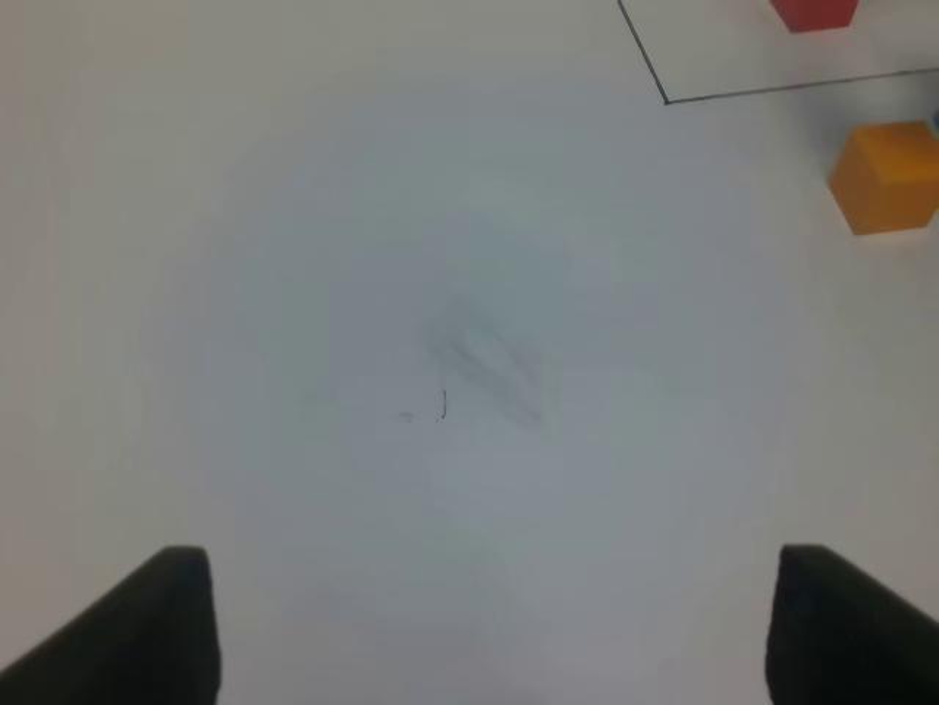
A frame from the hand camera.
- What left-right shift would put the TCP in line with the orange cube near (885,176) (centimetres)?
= right 19.9
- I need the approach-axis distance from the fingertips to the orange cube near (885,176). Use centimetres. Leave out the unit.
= 33.9
